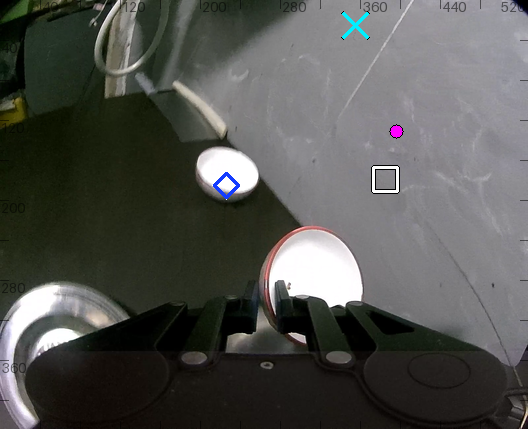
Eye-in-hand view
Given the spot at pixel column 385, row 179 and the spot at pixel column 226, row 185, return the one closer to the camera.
the spot at pixel column 385, row 179
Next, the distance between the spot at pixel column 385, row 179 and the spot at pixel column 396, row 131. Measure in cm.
5.8 cm
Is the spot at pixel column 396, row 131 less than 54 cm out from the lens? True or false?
true
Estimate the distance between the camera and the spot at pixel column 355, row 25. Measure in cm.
20.1 cm
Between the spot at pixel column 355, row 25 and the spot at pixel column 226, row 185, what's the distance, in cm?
27.7 cm
